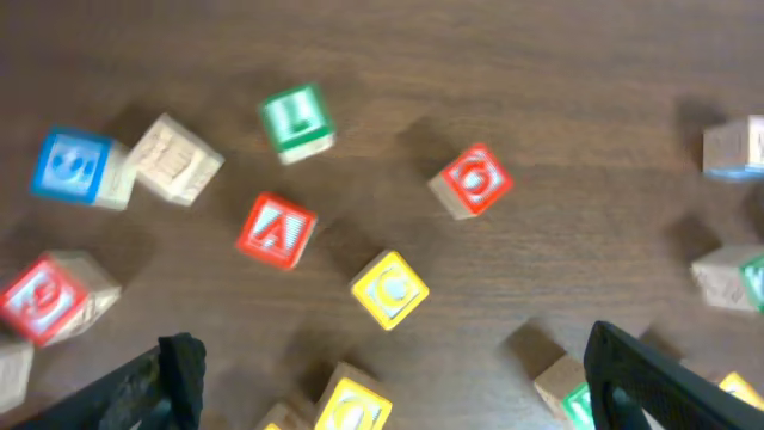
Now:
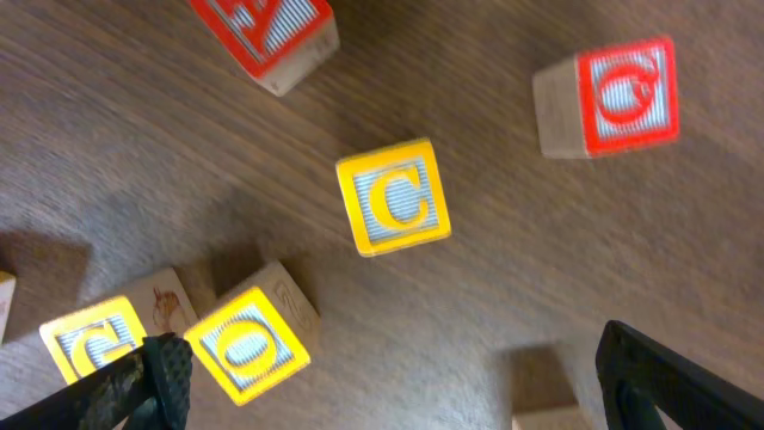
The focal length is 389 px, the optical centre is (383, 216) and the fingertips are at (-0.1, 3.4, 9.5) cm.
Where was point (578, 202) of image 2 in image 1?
[492, 234]
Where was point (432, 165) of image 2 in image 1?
[401, 263]
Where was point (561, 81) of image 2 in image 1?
[441, 185]
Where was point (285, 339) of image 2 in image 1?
[373, 401]
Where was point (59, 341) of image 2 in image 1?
out of view
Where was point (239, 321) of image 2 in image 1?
[341, 405]
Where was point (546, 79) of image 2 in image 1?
[434, 183]
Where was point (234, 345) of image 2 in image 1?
[345, 422]
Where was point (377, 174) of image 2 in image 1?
[376, 282]
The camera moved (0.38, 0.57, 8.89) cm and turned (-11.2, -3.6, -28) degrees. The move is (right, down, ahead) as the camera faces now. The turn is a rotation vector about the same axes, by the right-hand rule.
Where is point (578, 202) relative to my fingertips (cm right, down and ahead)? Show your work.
In image 1: (492, 234)
Lens distortion: small
With the camera's turn undone = (492, 234) rotated by (11.2, 3.6, 28) degrees = (514, 216)
Disparity in x = 514 − 578 = -64 px
Pixels from centre = 514 − 383 = 131 px
Depth = (focal length × move right − pixels from centre × move ahead) ÷ disparity = (389 × 0.38 − 131 × 8.89) ÷ (-64) = (147.82 − 1164.59) ÷ (-64) = -1016.77 ÷ (-64) = 15.9 cm
Right of the camera = (x − centre x) × depth ÷ focal length = (578 − 383) × 15.9 ÷ 389 = 8.0 cm
Down from the camera = (y − centre y) × depth ÷ focal length = (202 − 216) × 15.9 ÷ 389 = -0.6 cm
From the fingertips = (right, down, depth) − fingertips = (8.0, -0.6, 15.9) − (-0.1, 3.4, 9.5) = (8.1, -4.0, 6.4) cm
Between the fingers? no
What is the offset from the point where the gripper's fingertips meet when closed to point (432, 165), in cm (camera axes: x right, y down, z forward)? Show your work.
In image 1: (401, 263)
Lens distortion: small
With the camera's turn undone = (401, 263) rotated by (11.2, 3.6, 28) degrees = (419, 198)
Disparity in y = 198 − 165 = 33 px
Pixels from centre = 198 − 216 = -18 px
Depth = (focal length × move down − pixels from centre × move ahead) ÷ disparity = (389 × 0.57 − (-18) × 8.89) ÷ 33 = (221.73 − (-160.02)) ÷ 33 = 381.75 ÷ 33 = 11.6 cm
Right of the camera = (x − centre x) × depth ÷ focal length = (432 − 383) × 11.6 ÷ 389 = 1.5 cm
Down from the camera = (y − centre y) × depth ÷ focal length = (165 − 216) × 11.6 ÷ 389 = -1.5 cm
From the fingertips = (right, down, depth) − fingertips = (1.5, -1.5, 11.6) − (-0.1, 3.4, 9.5) = (1.6, -4.9, 2.1) cm
Between the fingers? no
